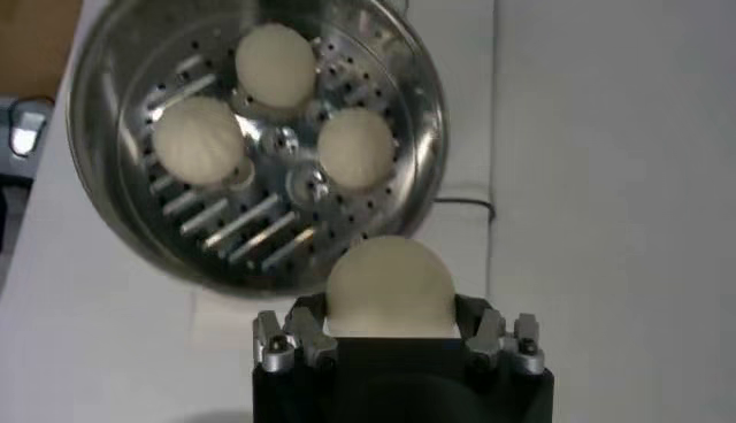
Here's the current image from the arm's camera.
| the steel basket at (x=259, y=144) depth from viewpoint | 366 millimeters |
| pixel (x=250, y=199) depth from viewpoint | 356 millimeters |
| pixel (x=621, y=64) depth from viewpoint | 385 millimeters |
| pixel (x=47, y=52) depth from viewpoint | 1106 millimeters |
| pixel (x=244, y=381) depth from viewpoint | 459 millimeters |
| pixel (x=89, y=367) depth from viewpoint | 425 millimeters |
